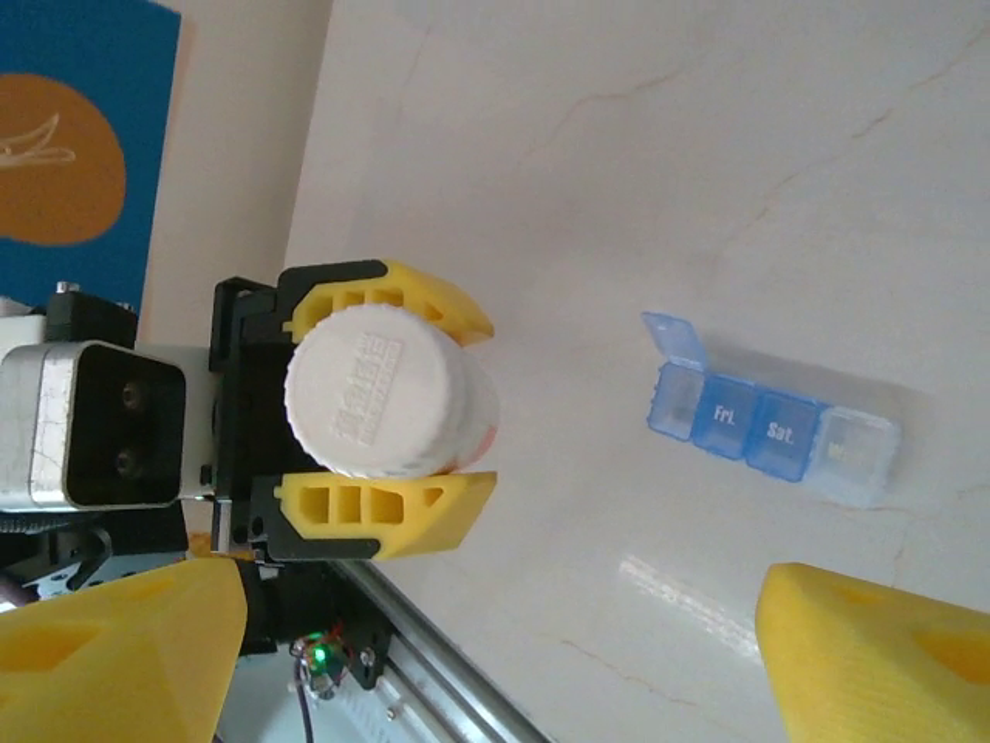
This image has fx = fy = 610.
Left/right direction to push the white cap @ x=376, y=380 to the translucent blue pill box @ x=792, y=437: right.
Pushing the translucent blue pill box @ x=792, y=437 to the white cap @ x=376, y=380 moves it, in depth from the camera, closer
